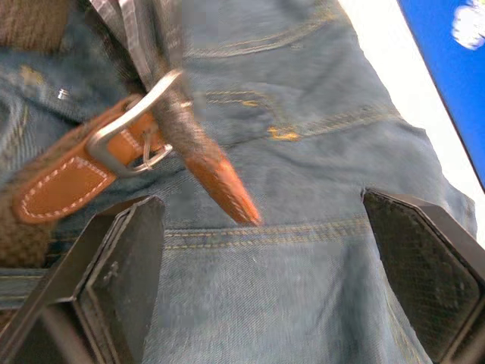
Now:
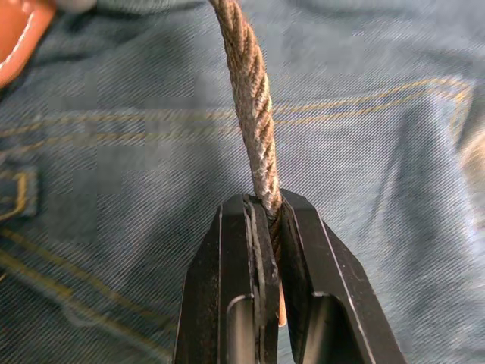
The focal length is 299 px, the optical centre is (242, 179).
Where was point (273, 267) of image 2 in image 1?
on the gripper
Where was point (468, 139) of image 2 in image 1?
hidden
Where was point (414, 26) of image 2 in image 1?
[364, 179]
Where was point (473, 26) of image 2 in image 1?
[407, 182]
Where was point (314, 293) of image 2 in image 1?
on the gripper
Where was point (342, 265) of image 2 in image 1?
on the gripper
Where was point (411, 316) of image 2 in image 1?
out of view
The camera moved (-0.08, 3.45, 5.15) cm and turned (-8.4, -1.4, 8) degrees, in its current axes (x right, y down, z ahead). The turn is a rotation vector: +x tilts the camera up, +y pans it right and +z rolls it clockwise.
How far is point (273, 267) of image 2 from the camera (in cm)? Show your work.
Match in image 1: it moves with the camera, so can't triangulate
Depth: about 6.5 cm
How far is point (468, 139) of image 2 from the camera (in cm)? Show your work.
Match in image 1: hidden, so can't triangulate
Depth: about 15.0 cm
